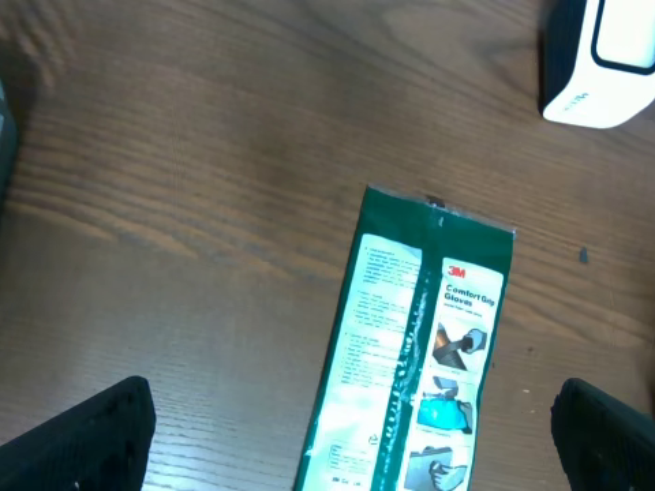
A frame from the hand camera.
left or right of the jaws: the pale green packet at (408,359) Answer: Going by the photo, right.
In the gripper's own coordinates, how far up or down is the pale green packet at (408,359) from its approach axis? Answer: It's 0.161 metres down in the gripper's frame.
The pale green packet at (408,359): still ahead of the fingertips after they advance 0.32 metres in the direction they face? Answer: nope
